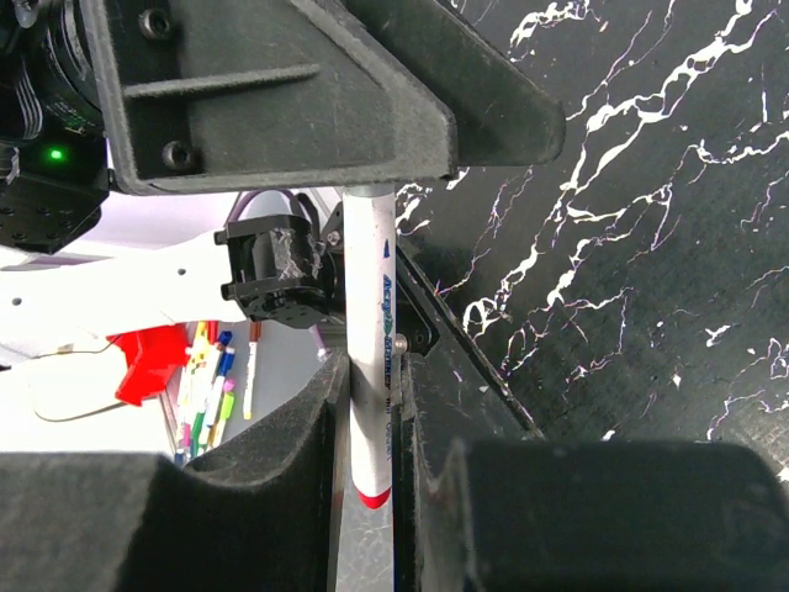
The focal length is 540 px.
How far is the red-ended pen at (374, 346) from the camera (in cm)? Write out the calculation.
Real size ≈ 1.1 cm
Endpoints: (348, 347), (392, 346)
Size in pixels = sqrt((392 - 348)^2 + (347 - 346)^2) = 44 px
Depth = focal length * real size / size in pixels = 540 * 1.1 / 44 = 13.5 cm
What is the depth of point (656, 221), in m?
0.328
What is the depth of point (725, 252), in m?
0.300
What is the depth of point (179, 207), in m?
0.684
